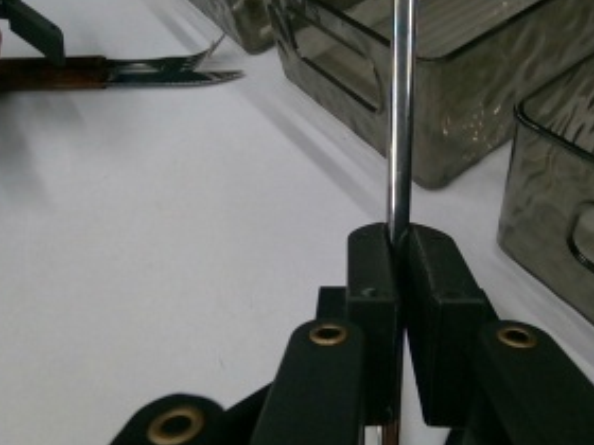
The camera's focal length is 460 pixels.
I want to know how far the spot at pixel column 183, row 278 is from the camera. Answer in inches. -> 9.2 in.
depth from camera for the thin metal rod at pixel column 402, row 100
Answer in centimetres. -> 8.8 cm.
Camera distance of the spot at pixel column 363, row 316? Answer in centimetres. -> 7.3 cm.
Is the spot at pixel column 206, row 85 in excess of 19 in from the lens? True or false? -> False.
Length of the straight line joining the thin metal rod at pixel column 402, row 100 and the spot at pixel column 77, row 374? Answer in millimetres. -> 196 mm.
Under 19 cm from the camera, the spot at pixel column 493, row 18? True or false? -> False.
